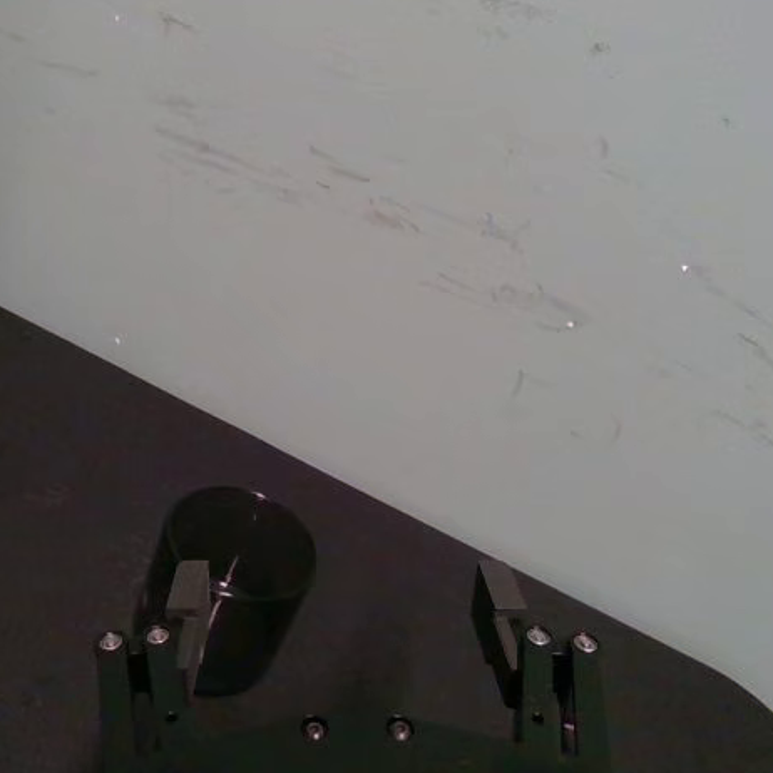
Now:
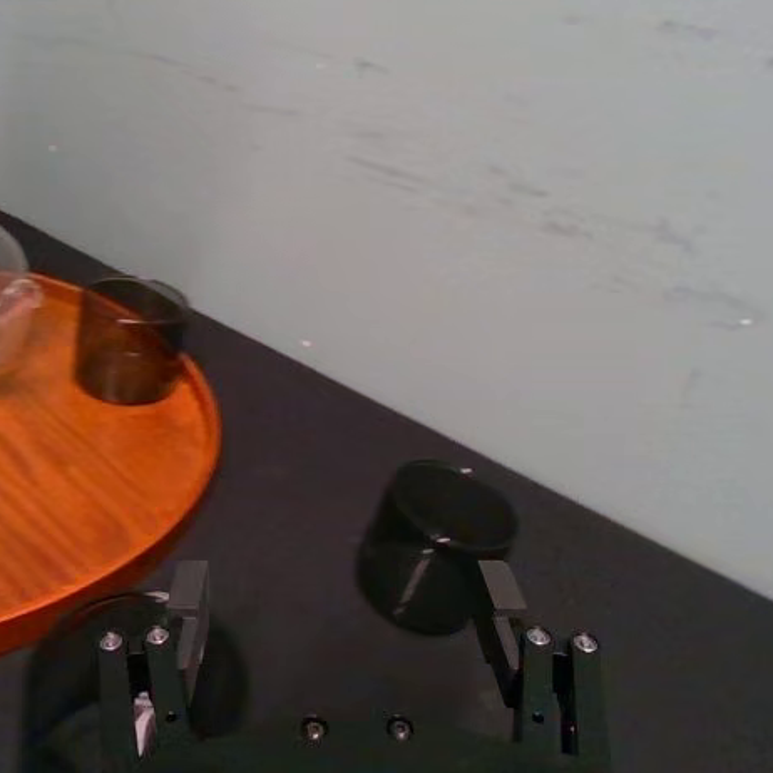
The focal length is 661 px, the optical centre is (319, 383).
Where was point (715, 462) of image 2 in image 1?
[541, 471]
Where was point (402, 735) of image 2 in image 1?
on the gripper
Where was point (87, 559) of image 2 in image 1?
out of view
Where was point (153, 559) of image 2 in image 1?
out of view
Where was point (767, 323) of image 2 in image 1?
[590, 328]
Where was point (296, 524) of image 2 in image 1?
[67, 565]
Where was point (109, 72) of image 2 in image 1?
out of view
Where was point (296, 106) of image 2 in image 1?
[93, 64]
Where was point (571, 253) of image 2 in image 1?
[396, 247]
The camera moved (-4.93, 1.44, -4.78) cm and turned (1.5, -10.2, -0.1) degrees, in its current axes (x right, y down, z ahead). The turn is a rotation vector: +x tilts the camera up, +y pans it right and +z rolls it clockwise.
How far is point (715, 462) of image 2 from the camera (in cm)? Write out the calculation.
In image 1: (541, 471)
Lens distortion: small
Without the rotation = (541, 471) rotated by (-1.5, 10.2, 0.1) degrees = (683, 497)
Disparity in y = 497 - 462 = 35 px
Pixels from centre = 497 - 383 = 114 px
Depth = (focal length * move down - pixels from centre * move ahead) / disparity = (661 * 1.44 - 114 * (-4.78)) / 35 = (951.84 - (-544.92)) / 35 = 1496.76 / 35 = 42.8 cm
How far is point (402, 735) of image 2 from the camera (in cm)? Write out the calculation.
In image 1: it moves with the camera, so can't triangulate
Depth: about 12.3 cm
